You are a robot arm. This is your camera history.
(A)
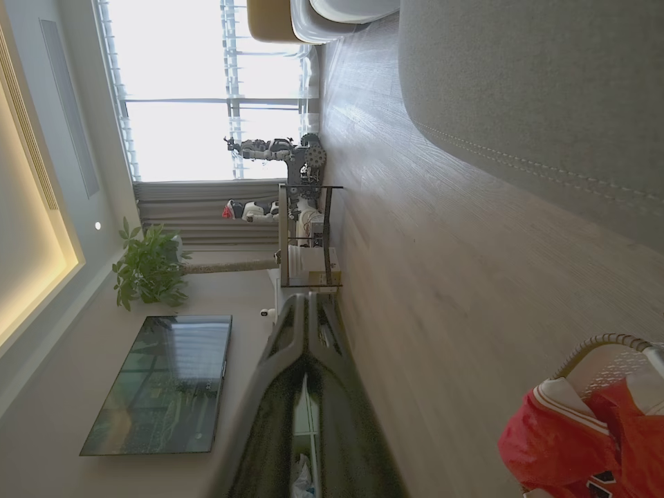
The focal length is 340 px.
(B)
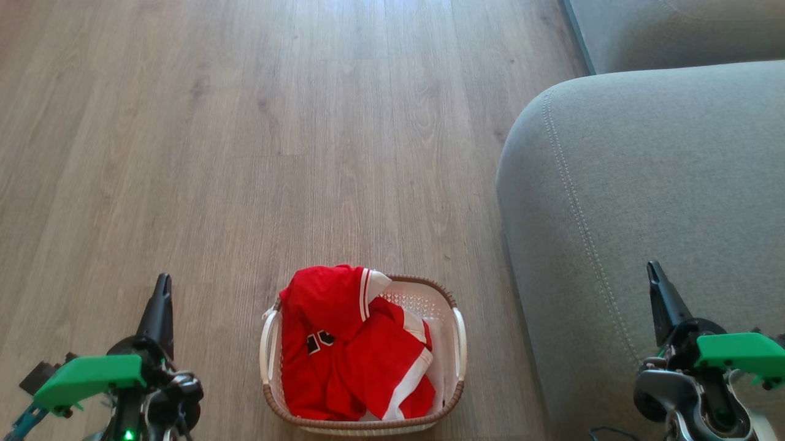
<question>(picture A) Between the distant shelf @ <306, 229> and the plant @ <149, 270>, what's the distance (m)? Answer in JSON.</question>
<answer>{"estimate_m": 1.47}</answer>
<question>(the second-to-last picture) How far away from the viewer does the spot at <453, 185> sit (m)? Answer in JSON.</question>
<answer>{"estimate_m": 0.95}</answer>
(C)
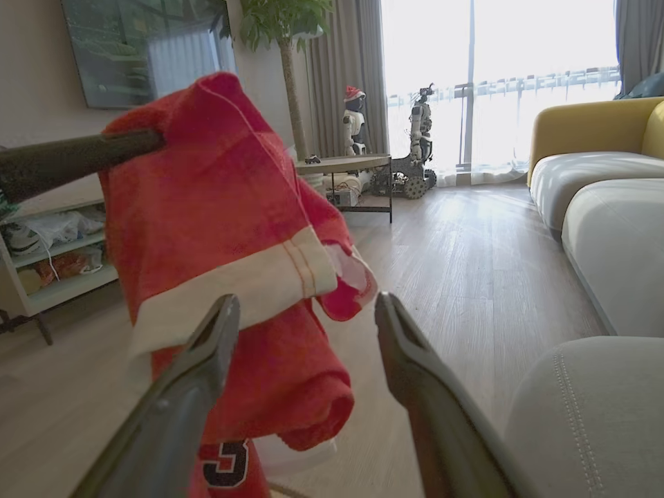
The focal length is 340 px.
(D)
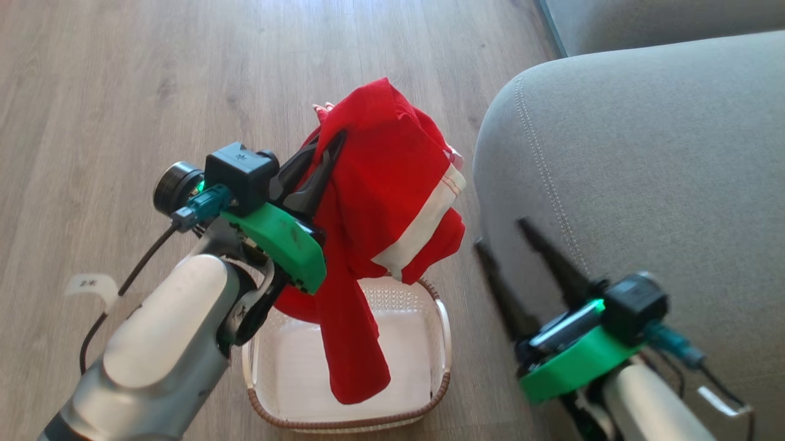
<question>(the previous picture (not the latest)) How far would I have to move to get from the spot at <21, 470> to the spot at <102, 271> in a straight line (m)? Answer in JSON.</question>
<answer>{"estimate_m": 0.86}</answer>
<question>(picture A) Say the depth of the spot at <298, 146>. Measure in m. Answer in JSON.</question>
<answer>{"estimate_m": 3.29}</answer>
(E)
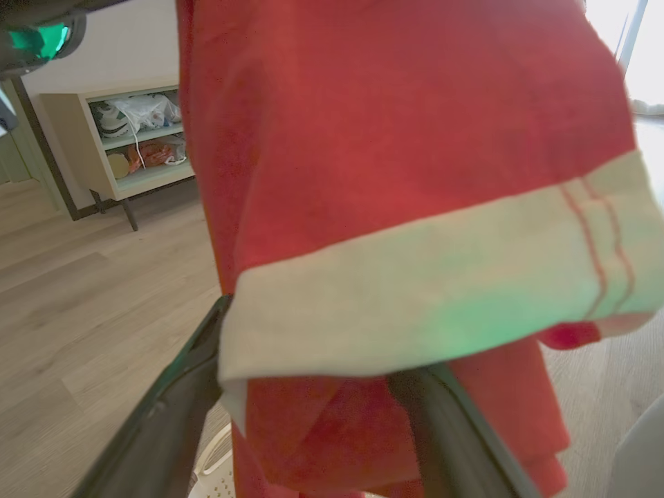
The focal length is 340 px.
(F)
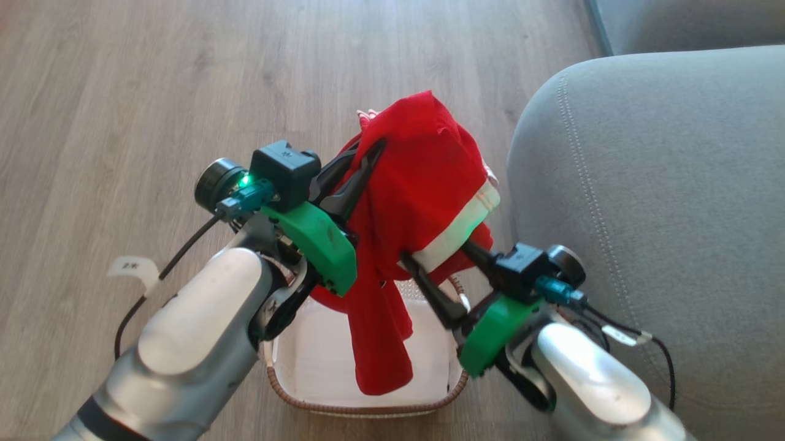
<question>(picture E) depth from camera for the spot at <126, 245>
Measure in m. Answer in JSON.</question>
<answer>{"estimate_m": 1.20}</answer>
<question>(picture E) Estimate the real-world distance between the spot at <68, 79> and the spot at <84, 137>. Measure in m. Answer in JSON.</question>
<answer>{"estimate_m": 0.33}</answer>
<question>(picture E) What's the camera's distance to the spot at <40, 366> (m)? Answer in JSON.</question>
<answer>{"estimate_m": 0.71}</answer>
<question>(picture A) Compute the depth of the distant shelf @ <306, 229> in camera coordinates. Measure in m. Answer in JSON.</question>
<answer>{"estimate_m": 3.10}</answer>
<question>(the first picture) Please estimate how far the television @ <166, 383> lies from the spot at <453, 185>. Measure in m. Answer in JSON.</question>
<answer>{"estimate_m": 2.22}</answer>
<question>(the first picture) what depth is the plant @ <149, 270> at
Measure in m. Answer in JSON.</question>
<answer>{"estimate_m": 2.99}</answer>
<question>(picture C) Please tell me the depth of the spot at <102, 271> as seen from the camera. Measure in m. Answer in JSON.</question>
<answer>{"estimate_m": 1.38}</answer>
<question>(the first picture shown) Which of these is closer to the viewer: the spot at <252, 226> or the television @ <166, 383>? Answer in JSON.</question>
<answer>{"estimate": "television @ <166, 383>"}</answer>
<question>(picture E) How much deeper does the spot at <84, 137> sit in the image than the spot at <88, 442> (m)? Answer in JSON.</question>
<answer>{"estimate_m": 0.57}</answer>
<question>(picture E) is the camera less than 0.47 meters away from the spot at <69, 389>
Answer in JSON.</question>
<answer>{"estimate": false}</answer>
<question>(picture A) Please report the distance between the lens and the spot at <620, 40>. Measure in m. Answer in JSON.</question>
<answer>{"estimate_m": 0.17}</answer>
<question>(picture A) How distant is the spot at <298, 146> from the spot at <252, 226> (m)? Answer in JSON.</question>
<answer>{"estimate_m": 1.09}</answer>
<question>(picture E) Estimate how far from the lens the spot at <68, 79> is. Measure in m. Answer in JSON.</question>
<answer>{"estimate_m": 1.24}</answer>
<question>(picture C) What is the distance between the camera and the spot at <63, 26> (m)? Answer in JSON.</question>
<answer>{"estimate_m": 1.49}</answer>
